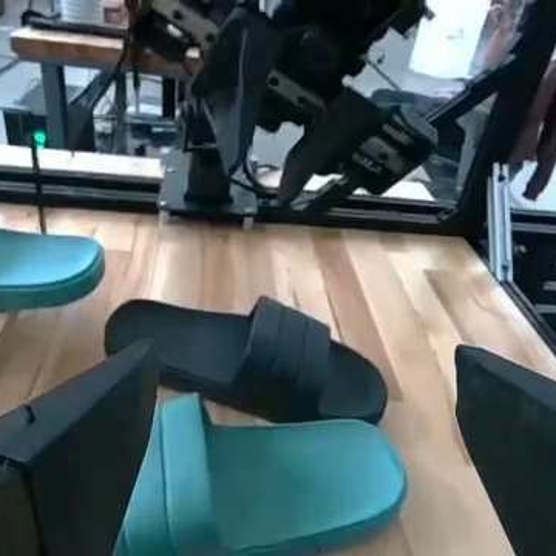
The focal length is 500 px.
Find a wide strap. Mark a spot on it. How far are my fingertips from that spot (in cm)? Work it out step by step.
Where the fingertips would meet: at (315, 369), depth ≈ 11.0 cm
Wide strap: at (281, 376), depth ≈ 37.7 cm
Ahead = object depth − fingertip depth = 37.7 − 11.0 = 26.7 cm
Right of the fingertips ≈ 0.0 cm
Down from the fingertips ≈ 5.2 cm
Distance = √(ahead² + right² + down²) = √(26.7² + 0.0² + 5.2²) = 27.2 cm
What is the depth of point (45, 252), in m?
0.414
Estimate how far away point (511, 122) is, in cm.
61.2
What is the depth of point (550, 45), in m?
0.556
